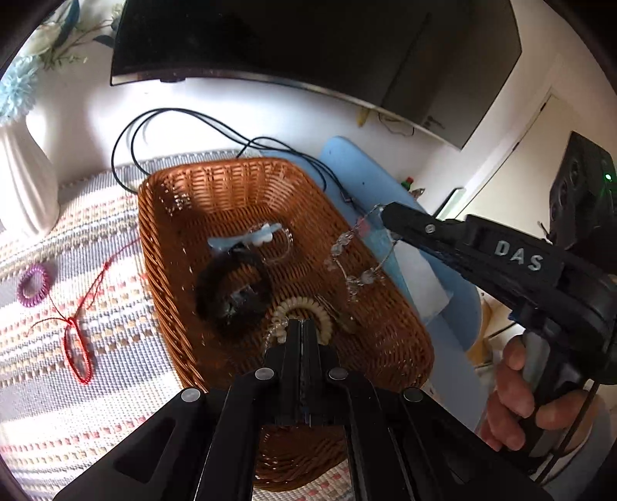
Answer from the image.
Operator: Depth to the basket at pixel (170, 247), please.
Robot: 7.0 inches
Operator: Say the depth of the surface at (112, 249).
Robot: 7.6 inches
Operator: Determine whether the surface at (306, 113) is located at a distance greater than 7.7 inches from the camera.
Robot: yes
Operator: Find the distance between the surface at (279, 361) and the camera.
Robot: 3.6 inches
